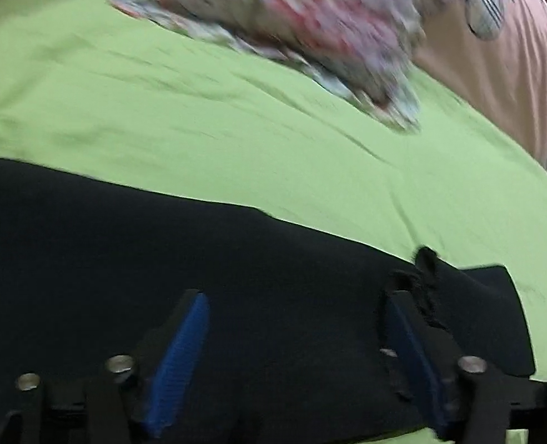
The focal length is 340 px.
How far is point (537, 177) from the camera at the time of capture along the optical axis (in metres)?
0.639

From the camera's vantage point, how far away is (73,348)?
5.09 inches

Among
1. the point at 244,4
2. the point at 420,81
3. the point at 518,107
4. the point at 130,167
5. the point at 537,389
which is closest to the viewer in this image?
the point at 537,389

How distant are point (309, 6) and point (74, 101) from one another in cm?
30.5

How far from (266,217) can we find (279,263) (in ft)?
0.114

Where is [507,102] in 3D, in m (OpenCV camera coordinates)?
(0.505, -0.256, 0.581)

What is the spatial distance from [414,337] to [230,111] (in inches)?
10.68

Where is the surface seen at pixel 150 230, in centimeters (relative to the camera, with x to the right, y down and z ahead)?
(-6.5, 0.5, 17.3)

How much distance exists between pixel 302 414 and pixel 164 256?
0.366 feet

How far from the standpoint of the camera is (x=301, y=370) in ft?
0.573

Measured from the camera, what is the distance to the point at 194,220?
189 mm

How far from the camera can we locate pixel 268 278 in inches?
7.60

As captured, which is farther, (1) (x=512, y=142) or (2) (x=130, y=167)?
(1) (x=512, y=142)

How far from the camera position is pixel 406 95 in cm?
48.9

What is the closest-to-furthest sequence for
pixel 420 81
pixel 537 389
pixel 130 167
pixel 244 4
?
pixel 537 389 → pixel 130 167 → pixel 244 4 → pixel 420 81

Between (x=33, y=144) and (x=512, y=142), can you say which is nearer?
(x=33, y=144)

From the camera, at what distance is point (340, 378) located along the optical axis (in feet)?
0.593

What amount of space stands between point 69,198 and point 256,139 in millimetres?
184

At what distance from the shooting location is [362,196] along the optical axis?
337 mm

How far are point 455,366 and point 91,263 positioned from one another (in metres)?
0.157

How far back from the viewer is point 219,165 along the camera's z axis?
26.5 centimetres

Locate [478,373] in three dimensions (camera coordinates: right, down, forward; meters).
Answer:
(0.049, 0.038, 0.067)
